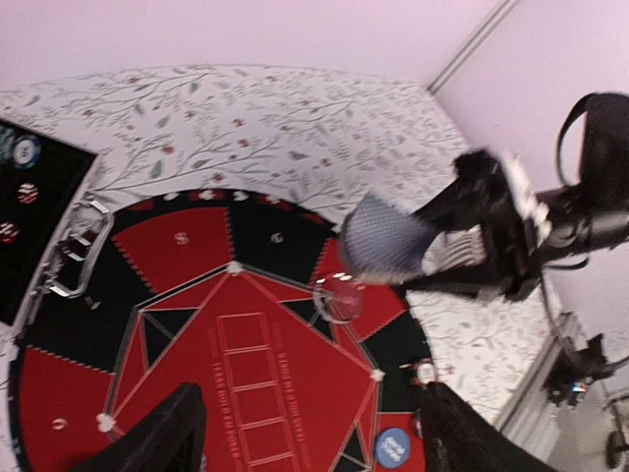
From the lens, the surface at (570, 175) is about 63 centimetres away.
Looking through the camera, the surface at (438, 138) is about 72 centimetres away.
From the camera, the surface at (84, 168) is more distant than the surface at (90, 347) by 4 centimetres.
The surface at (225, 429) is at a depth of 26 centimetres.
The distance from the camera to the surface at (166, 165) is 37 centimetres.
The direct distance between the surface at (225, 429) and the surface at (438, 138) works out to 71 centimetres.
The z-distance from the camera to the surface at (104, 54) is 37 centimetres.
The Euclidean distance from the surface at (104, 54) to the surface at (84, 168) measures 21 centimetres.
